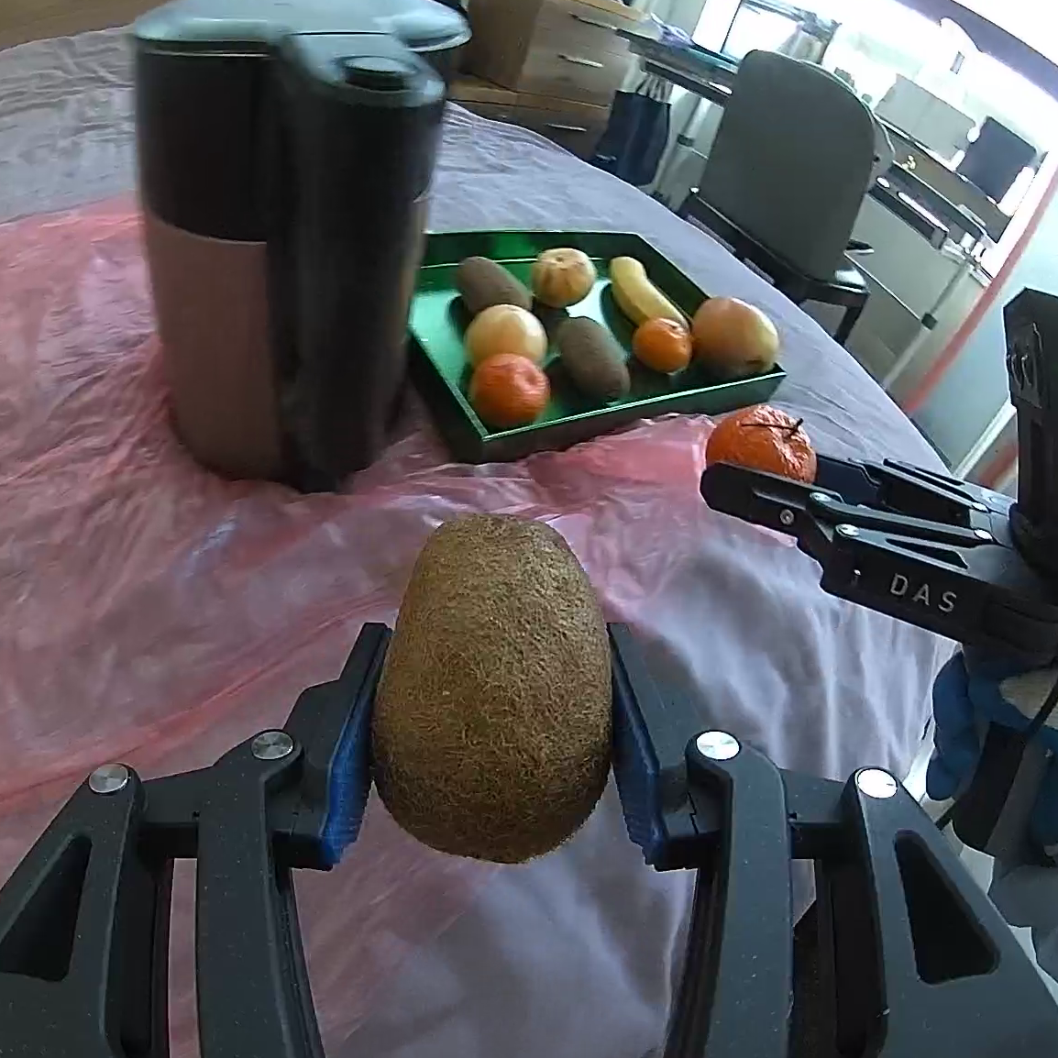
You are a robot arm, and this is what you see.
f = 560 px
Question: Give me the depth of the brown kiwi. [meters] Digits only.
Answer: 0.083

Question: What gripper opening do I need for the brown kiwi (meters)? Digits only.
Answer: 0.041

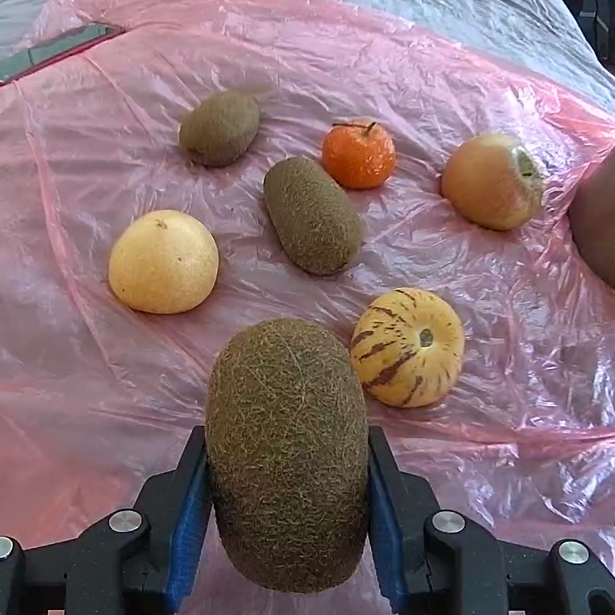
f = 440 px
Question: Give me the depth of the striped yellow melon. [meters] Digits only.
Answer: 0.179

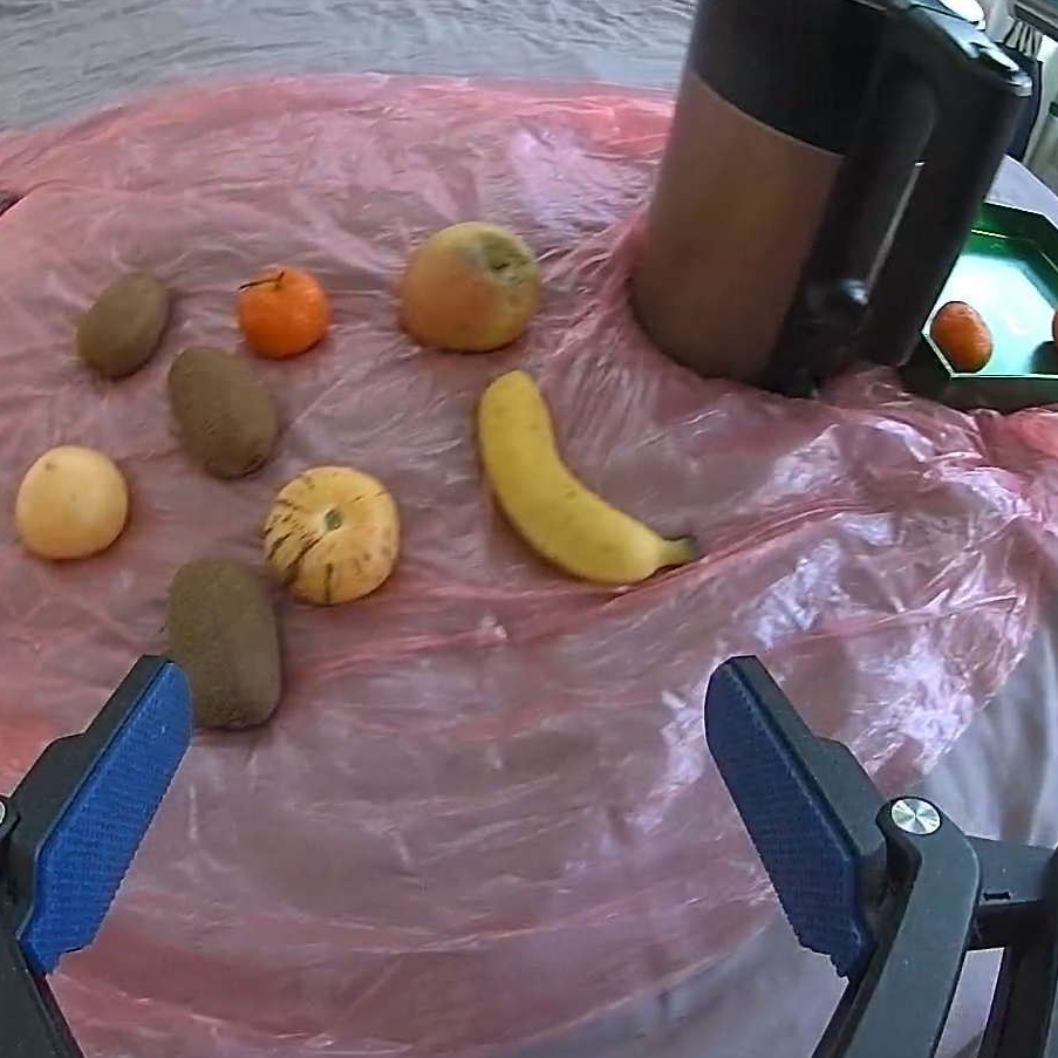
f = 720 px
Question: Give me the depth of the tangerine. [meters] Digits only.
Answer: 0.352

